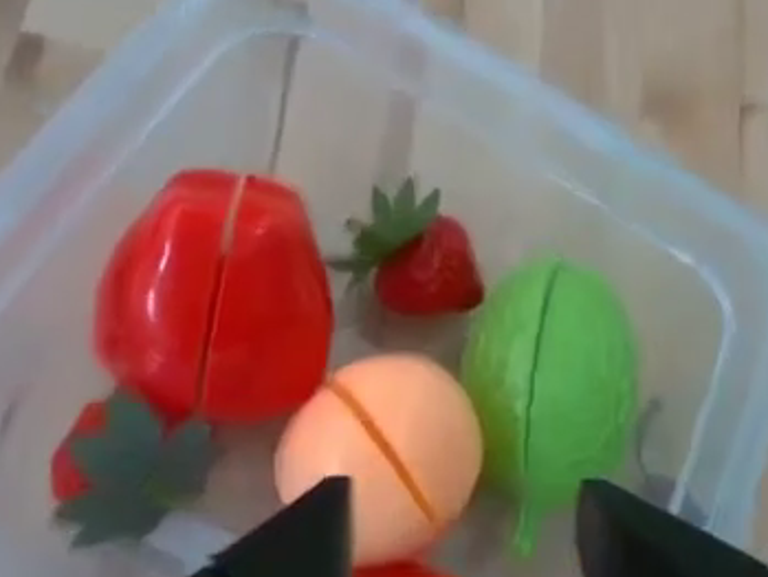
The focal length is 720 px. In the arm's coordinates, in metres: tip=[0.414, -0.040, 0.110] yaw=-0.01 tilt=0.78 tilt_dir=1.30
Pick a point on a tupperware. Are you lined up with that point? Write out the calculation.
Tupperware: at (295, 80)
Spot straight below the gripper: (390, 560)
Error right in the image ~ -0.027 m
Error up in the image ~ 0.166 m
Image right, in the arm's axes = (cos(yaw), sin(yaw)) = (cos(-0.01), sin(-0.01)) = (1.000, -0.010)
Image up, in the arm's axes = (-sin(yaw), cos(yaw)) = (0.010, 1.000)
Move = error right * image right + error up * image up = -0.027 * (1.000, -0.010) + 0.166 * (0.010, 1.000) = (-0.025, 0.166) m
Target = tip + move = (0.414, -0.040) + (-0.025, 0.166) = (0.389, 0.126) m
Length of the move = sqrt((-0.025)**2 + 0.166**2) = 0.168 m
Lined up (within 0.02 m)? 0.168 >= 0.02, so no
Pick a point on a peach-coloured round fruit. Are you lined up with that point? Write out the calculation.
Peach-coloured round fruit: at (384, 430)
Spot straight below the gripper: (390, 560)
Error right in the image ~ -0.004 m
Error up in the image ~ 0.026 m
Image right, in the arm's axes = (cos(yaw), sin(yaw)) = (cos(-0.01), sin(-0.01)) = (1.000, -0.010)
Image up, in the arm's axes = (-sin(yaw), cos(yaw)) = (0.010, 1.000)
Move = error right * image right + error up * image up = -0.004 * (1.000, -0.010) + 0.026 * (0.010, 1.000) = (-0.004, 0.026) m
Target = tip + move = (0.414, -0.040) + (-0.004, 0.026) = (0.410, -0.014) m
Length of the move = sqrt((-0.004)**2 + 0.026**2) = 0.026 m
Lined up (within 0.02 m)? 0.026 >= 0.02, so no
